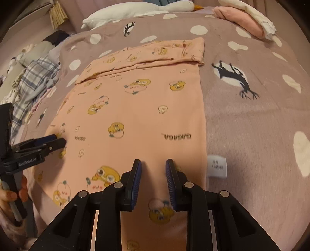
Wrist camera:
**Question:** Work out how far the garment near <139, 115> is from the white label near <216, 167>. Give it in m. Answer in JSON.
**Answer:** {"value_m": 0.12}

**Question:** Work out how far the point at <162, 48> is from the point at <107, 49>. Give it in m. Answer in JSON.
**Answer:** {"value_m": 0.35}

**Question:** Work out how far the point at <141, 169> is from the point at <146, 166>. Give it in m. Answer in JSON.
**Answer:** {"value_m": 0.01}

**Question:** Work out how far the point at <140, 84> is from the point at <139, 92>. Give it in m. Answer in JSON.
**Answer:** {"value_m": 0.02}

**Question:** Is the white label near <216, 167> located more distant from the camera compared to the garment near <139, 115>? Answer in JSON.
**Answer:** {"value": false}

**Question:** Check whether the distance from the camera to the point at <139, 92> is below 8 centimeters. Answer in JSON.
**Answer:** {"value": false}

